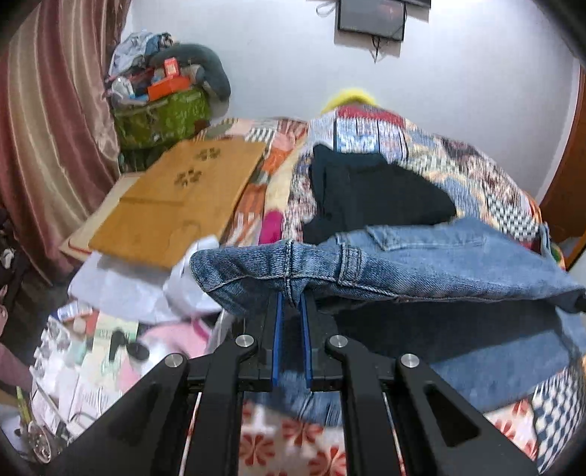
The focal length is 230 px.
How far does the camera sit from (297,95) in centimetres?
128.8

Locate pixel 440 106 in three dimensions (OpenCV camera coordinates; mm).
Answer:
(1006, -893, 1140)

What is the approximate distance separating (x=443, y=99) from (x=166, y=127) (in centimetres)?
176.9

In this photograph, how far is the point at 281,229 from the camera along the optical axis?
1.194 feet

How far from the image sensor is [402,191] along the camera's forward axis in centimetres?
38.4

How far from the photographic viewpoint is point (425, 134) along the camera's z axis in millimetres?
645

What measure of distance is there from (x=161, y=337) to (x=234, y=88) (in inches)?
60.23

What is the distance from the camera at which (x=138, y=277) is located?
0.41m

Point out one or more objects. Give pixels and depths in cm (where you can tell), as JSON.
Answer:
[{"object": "patchwork quilt", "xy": [460, 164], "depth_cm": 50.6}, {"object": "dark garment", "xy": [377, 192], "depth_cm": 40.6}, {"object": "jeans", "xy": [422, 255]}, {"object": "wooden board", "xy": [178, 207], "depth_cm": 44.7}]

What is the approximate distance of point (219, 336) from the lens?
27.3cm

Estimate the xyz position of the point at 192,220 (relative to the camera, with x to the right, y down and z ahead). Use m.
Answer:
(-0.197, -0.034, 0.421)

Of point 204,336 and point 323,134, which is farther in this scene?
point 323,134

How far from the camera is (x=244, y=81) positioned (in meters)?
1.24

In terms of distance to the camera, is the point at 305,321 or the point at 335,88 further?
the point at 335,88

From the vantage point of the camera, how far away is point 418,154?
0.55 meters

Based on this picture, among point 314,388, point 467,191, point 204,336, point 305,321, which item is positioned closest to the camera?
point 314,388

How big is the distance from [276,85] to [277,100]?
0.356ft

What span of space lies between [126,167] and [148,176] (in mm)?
1163
